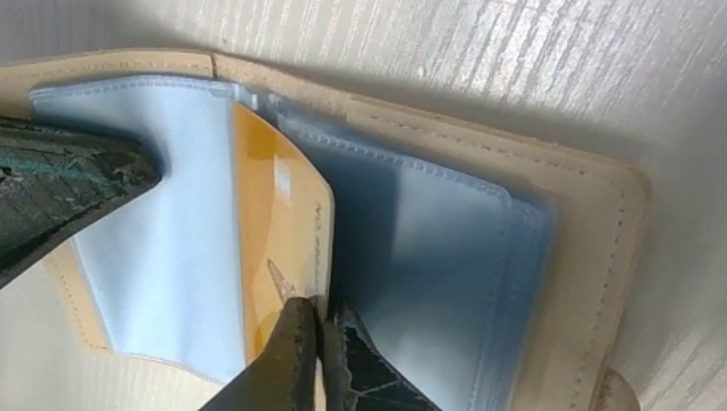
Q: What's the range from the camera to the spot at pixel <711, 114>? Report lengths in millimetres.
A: approx. 110 millimetres
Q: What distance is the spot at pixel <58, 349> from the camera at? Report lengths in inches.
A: approx. 10.6 inches
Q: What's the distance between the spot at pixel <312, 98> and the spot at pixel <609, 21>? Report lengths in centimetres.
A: approx. 6.1 centimetres
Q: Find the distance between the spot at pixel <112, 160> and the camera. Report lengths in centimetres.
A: approx. 16.9 centimetres
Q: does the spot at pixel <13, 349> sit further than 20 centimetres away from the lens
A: yep
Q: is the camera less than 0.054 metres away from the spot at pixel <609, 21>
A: nope
